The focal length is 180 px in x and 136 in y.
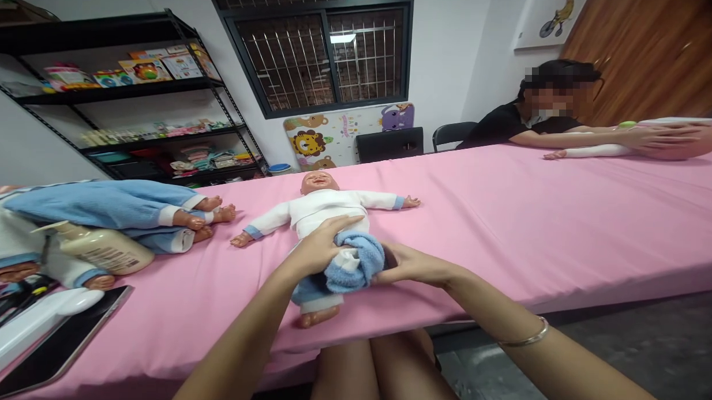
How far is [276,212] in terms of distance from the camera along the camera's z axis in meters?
0.464

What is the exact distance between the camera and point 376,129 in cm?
225.1

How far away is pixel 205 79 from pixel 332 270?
2.236m

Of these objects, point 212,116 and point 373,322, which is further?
point 212,116

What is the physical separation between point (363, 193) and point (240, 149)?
89.76 inches

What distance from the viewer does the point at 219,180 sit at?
86.35 inches

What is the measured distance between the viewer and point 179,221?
1.341 ft

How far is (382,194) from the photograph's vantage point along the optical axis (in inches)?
19.69

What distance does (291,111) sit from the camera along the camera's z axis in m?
1.914

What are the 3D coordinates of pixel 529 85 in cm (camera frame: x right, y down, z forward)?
(80.2, -70.7, 89.5)

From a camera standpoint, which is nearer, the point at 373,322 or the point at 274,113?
the point at 373,322

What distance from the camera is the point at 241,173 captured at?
83.39 inches

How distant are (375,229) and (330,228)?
0.196 m

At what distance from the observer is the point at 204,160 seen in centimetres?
204.1

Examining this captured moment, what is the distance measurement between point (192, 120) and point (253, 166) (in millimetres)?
855

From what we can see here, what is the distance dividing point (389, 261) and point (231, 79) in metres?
2.592

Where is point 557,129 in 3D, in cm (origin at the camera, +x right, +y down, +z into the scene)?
(104.6, -48.5, 101.2)

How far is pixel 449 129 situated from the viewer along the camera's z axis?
1.408m

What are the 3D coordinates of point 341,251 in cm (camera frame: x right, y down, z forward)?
(-1.7, 8.3, 22.3)

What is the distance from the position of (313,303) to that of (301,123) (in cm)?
218.8
